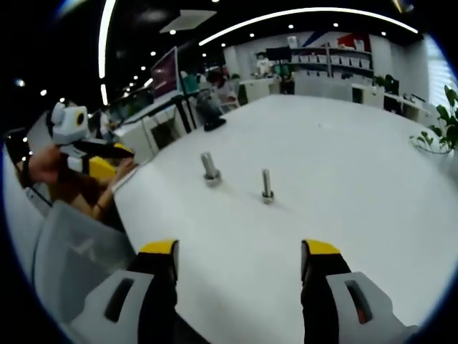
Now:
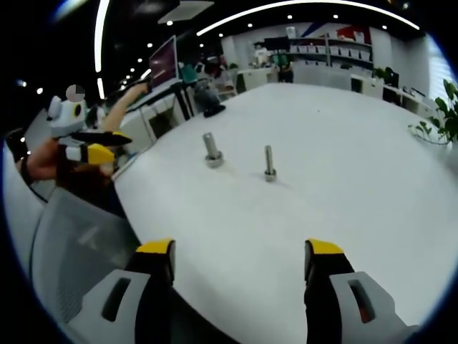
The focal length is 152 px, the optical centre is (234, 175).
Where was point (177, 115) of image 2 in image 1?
[178, 125]
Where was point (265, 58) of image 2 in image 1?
[267, 68]
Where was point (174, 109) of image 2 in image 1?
[176, 120]
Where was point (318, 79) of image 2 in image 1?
[319, 91]
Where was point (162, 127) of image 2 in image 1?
[164, 138]
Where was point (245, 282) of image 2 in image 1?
[239, 302]
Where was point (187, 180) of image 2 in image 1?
[186, 198]
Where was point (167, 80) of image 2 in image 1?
[168, 92]
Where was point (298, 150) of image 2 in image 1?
[297, 169]
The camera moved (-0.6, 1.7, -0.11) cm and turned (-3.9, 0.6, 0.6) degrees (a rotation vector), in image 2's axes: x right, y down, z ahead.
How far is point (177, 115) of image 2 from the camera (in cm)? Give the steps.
In image 1: (178, 125)
Lens distortion: too large to triangulate
Estimated depth ~ 202.2 cm
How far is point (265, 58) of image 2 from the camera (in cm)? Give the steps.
In image 1: (267, 68)
Lens distortion: too large to triangulate
Estimated depth ~ 307.8 cm
